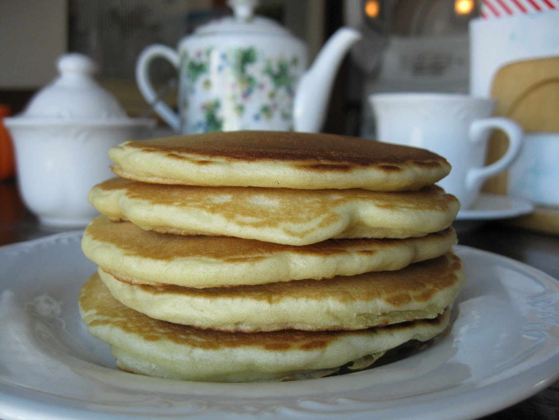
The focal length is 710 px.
In terms of depth, which comes first from the camera: the top pancake at (279, 162) or the white mug at (448, 134)?
Answer:
the top pancake
If you measured the top pancake at (279, 162) with a tape, what would you get along its longest side?
Answer:
13.2cm
What's the white sugar bowl at (69, 142)'s width?
Answer:
10.9cm
